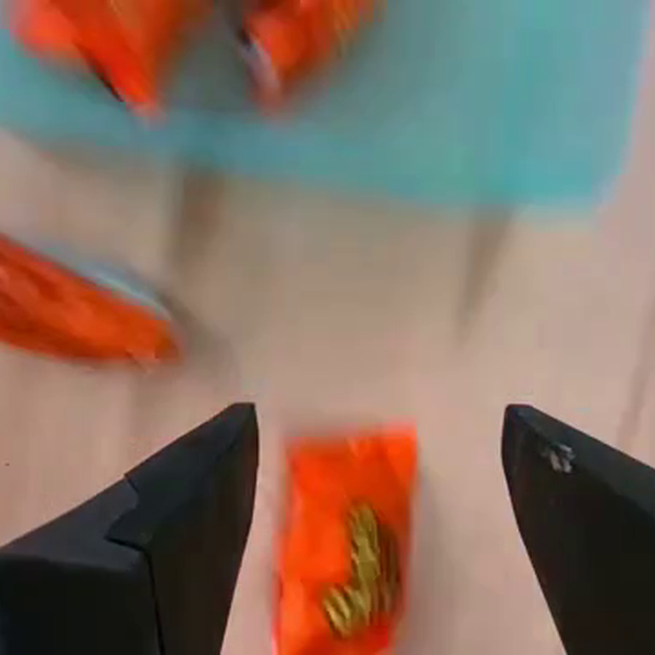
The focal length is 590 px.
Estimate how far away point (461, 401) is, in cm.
21.8
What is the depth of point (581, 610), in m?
0.080
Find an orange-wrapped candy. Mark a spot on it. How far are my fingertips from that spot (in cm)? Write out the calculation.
Where the fingertips would meet: pixel (387, 435), depth ≈ 11.0 cm
Orange-wrapped candy: pixel (342, 552), depth ≈ 18.9 cm
Ahead = object depth - fingertip depth = 18.9 - 11.0 = 7.9 cm
Right of the fingertips ≈ -0.7 cm
Down from the fingertips ≈ 5.1 cm
Straight-line distance = √(ahead² + right² + down²) = √(7.9² + (-0.7)² + 5.1²) = 9.4 cm
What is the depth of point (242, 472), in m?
0.092
